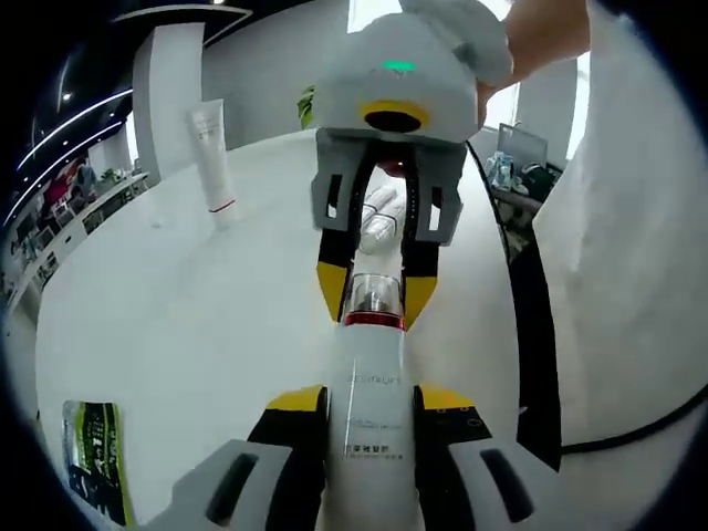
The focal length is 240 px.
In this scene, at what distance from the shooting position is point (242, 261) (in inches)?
8.98

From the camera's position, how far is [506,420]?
0.113 meters

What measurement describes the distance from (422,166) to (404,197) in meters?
0.185

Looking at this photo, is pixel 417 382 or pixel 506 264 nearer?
pixel 417 382

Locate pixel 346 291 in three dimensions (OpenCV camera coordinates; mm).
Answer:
(-11, 7, 154)

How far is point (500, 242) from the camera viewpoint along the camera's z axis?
274 mm

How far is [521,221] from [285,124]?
2.649 m

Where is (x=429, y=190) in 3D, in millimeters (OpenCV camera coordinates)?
(37, -51, 123)

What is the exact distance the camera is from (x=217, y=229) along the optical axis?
284 mm

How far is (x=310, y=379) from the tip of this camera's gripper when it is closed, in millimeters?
38

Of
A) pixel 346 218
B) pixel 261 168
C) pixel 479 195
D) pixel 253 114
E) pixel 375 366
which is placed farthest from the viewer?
pixel 253 114

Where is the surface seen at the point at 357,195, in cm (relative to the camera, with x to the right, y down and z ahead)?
(-0.4, -4.9, 12.8)

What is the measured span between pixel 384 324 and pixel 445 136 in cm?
9.6

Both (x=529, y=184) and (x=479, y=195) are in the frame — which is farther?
(x=529, y=184)

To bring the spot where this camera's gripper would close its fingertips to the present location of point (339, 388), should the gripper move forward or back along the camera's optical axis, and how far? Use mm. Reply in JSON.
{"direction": "back", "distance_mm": 29}

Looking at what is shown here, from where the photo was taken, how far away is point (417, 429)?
0.078 meters

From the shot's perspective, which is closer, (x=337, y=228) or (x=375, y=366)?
(x=375, y=366)

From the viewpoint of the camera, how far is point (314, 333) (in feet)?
0.546

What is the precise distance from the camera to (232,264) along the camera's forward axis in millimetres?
224

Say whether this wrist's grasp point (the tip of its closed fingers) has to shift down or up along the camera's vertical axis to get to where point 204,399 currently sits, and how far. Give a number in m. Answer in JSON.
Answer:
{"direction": "down", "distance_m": 0.032}

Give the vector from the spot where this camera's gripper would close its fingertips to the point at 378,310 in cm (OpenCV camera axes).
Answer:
(1.1, -3.4, 0.6)

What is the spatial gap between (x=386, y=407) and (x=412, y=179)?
118 millimetres

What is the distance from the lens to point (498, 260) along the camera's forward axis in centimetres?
24.3

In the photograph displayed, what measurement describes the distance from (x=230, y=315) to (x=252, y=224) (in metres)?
0.164

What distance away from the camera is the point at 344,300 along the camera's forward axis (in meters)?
0.155

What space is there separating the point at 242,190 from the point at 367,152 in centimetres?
39.2

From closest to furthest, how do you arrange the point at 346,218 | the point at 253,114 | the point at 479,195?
the point at 346,218
the point at 479,195
the point at 253,114
